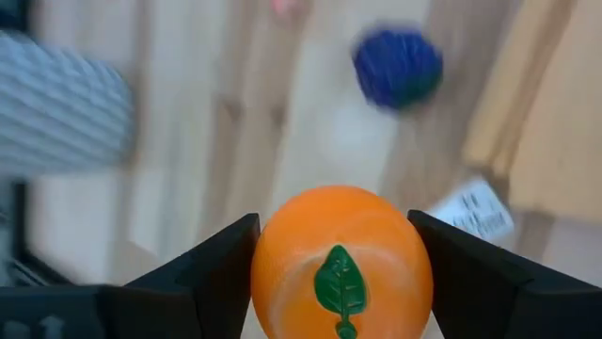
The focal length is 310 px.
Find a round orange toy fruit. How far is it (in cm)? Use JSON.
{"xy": [343, 268], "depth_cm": 7.2}
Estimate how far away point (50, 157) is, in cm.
28.4
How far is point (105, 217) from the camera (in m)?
0.375
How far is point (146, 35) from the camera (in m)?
0.310
